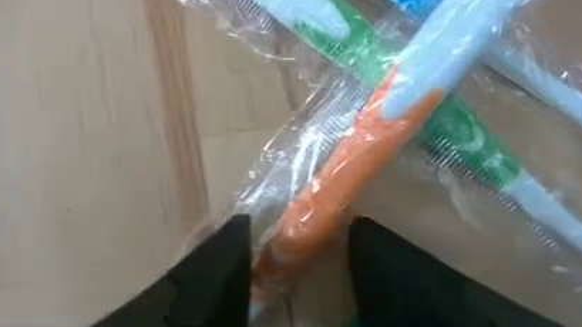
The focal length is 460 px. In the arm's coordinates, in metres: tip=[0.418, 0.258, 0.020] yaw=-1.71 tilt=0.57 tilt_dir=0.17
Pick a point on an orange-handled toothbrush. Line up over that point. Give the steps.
Orange-handled toothbrush: pixel (339, 184)
Where the gripper would land: (305, 246)
Error right in the picture ≈ 0.009 m
Error up in the picture ≈ 0.011 m
Picture right, in the arm's axes = (cos(yaw), sin(yaw)) = (cos(-1.71), sin(-1.71)) = (-0.139, -0.990)
Picture up, in the arm's axes = (-sin(yaw), cos(yaw)) = (0.990, -0.139)
Move = error right * picture right + error up * picture up = 0.009 * (-0.139, -0.990) + 0.011 * (0.990, -0.139) = (0.010, -0.010) m
New position = tip + move = (0.418, 0.258) + (0.010, -0.010) = (0.428, 0.248) m
Length of the move = sqrt(0.010^2 + (-0.010)^2) = 0.014 m
Lined up to begin with (within 0.02 m)? 0.014 < 0.02, so yes
